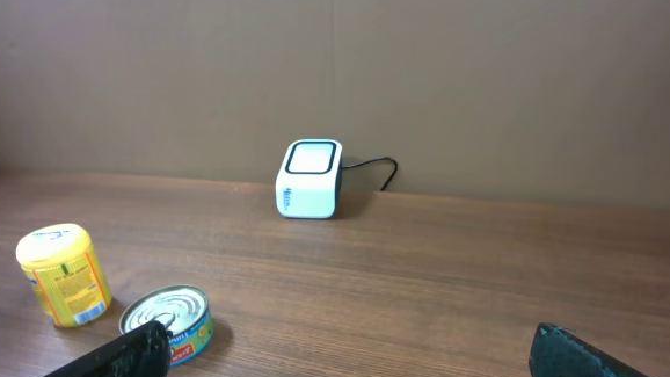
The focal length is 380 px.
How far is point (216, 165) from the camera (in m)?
0.73
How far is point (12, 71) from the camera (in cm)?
75.3
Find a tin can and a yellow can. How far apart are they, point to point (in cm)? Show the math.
Tin can: pixel (174, 306), depth ~ 34.0 cm
Yellow can: pixel (56, 254), depth ~ 33.6 cm
Gap in the image plane ~ 11.6 cm
Depth gap = 34.0 - 33.6 = 0.4 cm
Total distance = sqrt(gap in the image plane**2 + depth gap**2) = sqrt(11.6**2 + 0.4**2) = 11.6 cm
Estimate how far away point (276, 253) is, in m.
0.48
